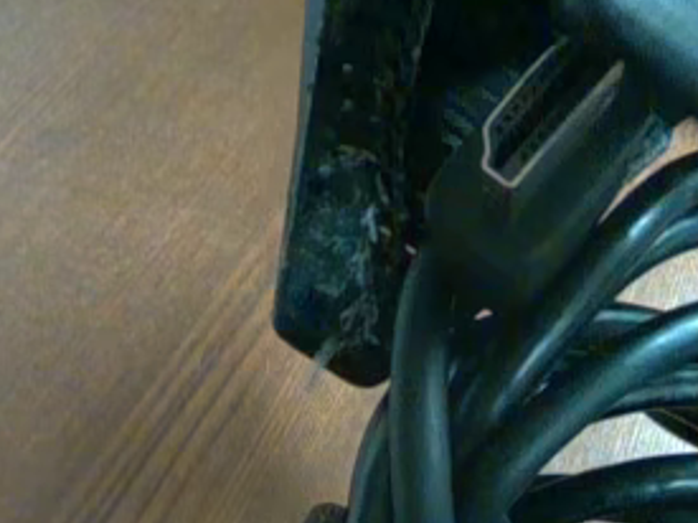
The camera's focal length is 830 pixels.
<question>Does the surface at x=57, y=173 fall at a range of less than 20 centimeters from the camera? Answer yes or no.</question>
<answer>no</answer>
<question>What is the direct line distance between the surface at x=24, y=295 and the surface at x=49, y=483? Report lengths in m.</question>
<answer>0.092</answer>
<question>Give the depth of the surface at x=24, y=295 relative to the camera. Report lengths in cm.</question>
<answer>36.7</answer>
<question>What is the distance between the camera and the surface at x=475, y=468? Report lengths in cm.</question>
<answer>8.9</answer>
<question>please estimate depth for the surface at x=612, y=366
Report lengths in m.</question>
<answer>0.095</answer>
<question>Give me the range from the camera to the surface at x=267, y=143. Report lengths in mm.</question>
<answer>414</answer>
